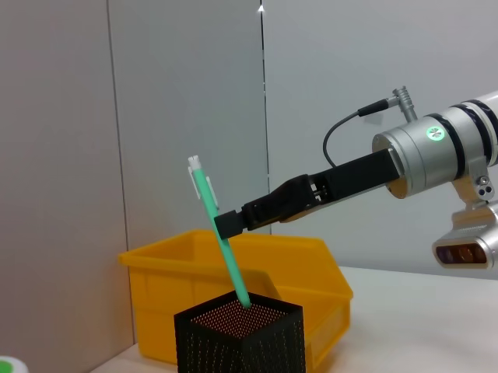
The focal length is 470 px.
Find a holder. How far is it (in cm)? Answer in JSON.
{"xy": [242, 342], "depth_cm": 31.3}
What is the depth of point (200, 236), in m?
0.62
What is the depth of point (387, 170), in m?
0.35
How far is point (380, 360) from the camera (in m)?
0.50
